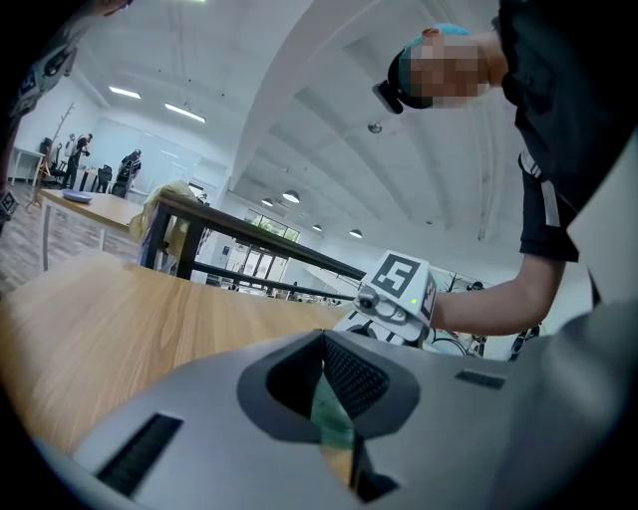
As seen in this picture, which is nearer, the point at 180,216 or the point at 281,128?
the point at 180,216

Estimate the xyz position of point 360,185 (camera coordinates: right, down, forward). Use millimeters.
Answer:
(1204, -2045, 4040)

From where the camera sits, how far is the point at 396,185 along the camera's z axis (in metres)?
3.373

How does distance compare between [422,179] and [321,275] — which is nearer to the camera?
[422,179]

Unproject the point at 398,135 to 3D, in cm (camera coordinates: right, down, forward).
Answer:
(137.8, -209.3, 201.6)

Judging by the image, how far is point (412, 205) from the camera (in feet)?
12.573

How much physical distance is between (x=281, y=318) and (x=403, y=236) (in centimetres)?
536.1

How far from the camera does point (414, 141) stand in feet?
6.425

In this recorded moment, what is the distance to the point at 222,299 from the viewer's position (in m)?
0.422

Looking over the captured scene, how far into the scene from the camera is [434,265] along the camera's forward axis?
13.207 feet

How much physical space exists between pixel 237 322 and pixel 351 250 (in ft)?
19.635

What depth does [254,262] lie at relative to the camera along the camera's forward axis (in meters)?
6.425

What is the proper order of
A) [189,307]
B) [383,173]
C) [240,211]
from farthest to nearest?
[240,211], [383,173], [189,307]

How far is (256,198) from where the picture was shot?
223.48 inches

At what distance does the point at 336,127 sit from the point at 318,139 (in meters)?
0.592

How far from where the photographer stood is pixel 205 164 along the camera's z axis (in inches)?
129.58

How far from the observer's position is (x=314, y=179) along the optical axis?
4.466 metres

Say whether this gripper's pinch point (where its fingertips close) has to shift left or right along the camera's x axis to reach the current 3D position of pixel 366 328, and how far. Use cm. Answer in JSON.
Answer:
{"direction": "right", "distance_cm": 5.2}

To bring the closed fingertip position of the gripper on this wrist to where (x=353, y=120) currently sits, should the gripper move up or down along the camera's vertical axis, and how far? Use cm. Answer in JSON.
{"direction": "up", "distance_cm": 249.1}

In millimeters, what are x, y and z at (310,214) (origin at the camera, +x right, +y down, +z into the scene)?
(-362, -1811, 6397)

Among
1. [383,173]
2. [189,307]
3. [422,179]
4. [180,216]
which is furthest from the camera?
[383,173]

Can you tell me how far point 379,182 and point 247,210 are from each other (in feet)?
16.785

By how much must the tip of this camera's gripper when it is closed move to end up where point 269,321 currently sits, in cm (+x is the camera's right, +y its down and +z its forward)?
(-16.0, 14.9, 32.2)

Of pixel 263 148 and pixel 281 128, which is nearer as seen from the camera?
pixel 281 128

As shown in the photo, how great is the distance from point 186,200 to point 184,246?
0.165 metres

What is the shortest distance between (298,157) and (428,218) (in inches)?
165.92

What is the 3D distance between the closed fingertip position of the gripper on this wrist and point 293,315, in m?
0.481
